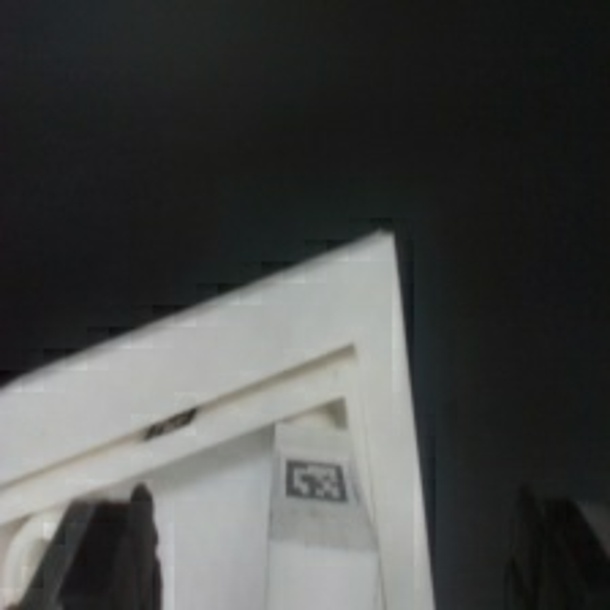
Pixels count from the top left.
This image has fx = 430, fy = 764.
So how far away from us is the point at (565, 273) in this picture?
It's roughly 7.5 in from the lens.

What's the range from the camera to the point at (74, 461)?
Close to 6.5 in.

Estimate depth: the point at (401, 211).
I'd estimate 7.3 in.

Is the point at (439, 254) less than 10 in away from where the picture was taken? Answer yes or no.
Yes.

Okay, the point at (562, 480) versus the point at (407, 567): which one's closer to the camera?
The point at (407, 567) is nearer the lens.

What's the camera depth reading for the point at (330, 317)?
That's 6.4 in.

